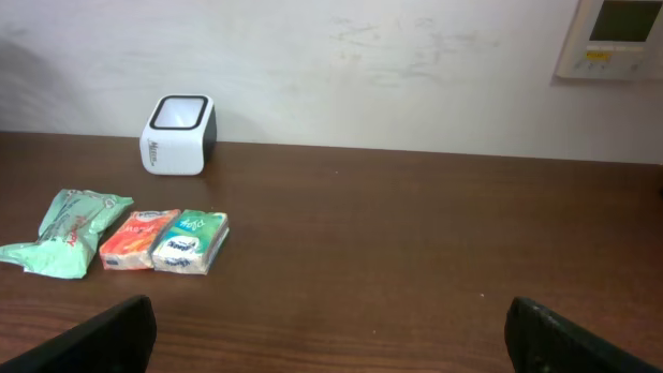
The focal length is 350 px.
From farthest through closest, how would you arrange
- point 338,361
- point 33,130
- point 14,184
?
point 33,130, point 14,184, point 338,361

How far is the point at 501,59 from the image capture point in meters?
0.548

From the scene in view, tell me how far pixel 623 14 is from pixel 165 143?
2.216 ft

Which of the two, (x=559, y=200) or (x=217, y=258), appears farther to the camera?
(x=559, y=200)

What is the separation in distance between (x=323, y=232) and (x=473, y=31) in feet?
1.268

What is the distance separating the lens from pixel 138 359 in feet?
0.287

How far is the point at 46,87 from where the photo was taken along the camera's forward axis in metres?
0.599

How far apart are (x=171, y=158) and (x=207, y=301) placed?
26.7 cm

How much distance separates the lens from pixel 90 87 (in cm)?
59.6

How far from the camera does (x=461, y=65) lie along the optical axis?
556 mm

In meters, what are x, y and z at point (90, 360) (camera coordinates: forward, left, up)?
(0.071, 0.050, -0.036)

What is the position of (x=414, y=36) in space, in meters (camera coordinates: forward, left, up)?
(0.539, -0.129, 0.232)

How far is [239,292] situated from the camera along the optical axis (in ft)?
1.060

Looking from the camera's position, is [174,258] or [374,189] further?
[374,189]

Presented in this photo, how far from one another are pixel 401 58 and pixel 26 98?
2.177 feet

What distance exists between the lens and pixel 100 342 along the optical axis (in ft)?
0.240

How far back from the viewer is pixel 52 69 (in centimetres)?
58.4

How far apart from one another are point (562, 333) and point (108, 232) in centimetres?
43.8

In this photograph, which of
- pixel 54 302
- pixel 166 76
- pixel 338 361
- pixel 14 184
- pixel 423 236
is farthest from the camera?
pixel 166 76

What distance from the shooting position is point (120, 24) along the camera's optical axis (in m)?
0.546

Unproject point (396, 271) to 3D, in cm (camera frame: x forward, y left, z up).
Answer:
(35.7, -6.6, -8.7)

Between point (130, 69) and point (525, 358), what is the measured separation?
2.208 ft

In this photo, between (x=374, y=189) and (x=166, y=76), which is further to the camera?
(x=166, y=76)
